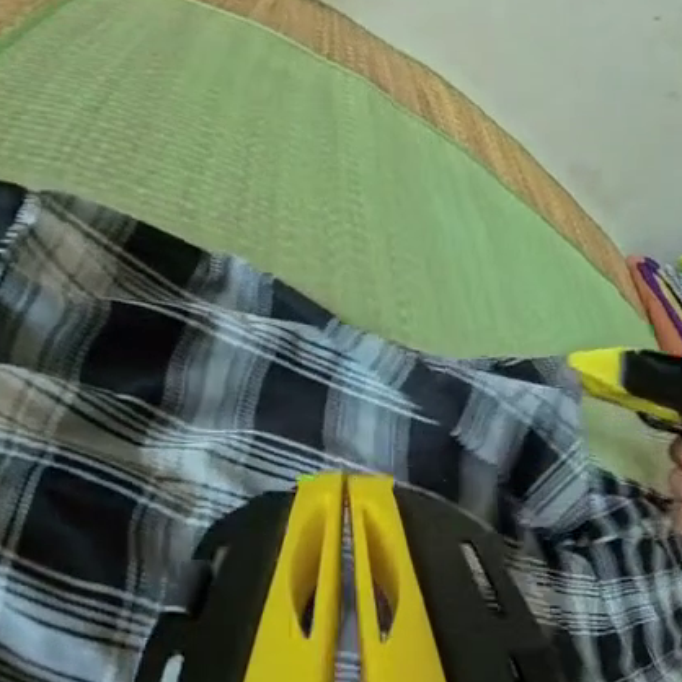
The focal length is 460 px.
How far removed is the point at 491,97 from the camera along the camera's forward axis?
83.2 centimetres

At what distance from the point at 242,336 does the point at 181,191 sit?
0.401ft

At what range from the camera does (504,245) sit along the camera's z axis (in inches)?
20.73

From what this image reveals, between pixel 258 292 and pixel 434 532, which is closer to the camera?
pixel 434 532

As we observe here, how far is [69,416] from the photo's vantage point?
14.3cm

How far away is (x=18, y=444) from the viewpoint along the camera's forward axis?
0.410 feet

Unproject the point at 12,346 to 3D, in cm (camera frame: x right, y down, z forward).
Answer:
(-11.7, -0.6, 14.2)

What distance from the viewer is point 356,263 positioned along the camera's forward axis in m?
0.332

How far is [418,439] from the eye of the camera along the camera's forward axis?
24.5 centimetres

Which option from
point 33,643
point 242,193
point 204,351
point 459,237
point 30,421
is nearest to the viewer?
point 33,643

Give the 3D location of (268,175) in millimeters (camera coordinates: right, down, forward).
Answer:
(-51, -123, 334)

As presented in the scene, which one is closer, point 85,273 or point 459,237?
point 85,273

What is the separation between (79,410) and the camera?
0.147 m

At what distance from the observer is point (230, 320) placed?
0.703 ft

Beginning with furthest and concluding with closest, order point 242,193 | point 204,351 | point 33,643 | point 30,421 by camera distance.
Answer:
point 242,193 > point 204,351 > point 30,421 > point 33,643

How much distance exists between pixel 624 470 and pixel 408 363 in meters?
0.348

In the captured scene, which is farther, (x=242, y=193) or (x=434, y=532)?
(x=242, y=193)

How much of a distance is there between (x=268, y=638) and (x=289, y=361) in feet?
0.537

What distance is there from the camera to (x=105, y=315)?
0.573 ft

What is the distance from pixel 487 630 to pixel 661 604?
1.489ft

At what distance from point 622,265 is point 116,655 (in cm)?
118.9

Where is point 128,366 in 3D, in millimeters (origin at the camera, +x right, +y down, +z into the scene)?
(-83, 6, 171)

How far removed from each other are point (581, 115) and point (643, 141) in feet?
0.538
